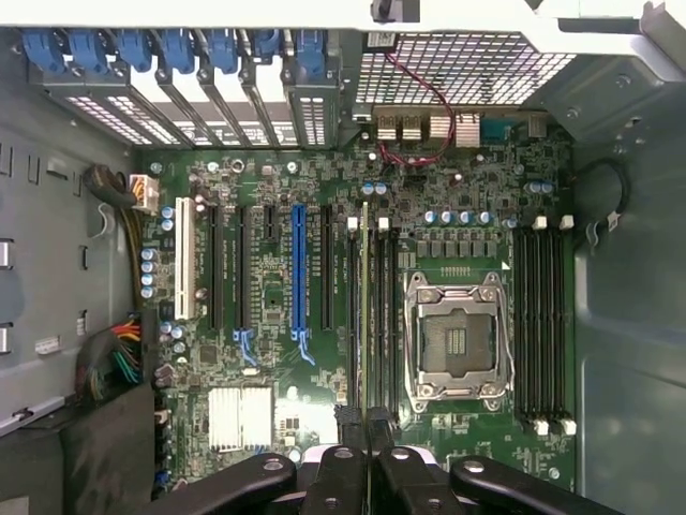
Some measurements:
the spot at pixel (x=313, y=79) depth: 21 cm
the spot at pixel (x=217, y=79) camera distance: 21 cm
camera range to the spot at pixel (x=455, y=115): 29 cm
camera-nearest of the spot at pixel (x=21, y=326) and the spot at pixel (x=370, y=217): the spot at pixel (x=21, y=326)
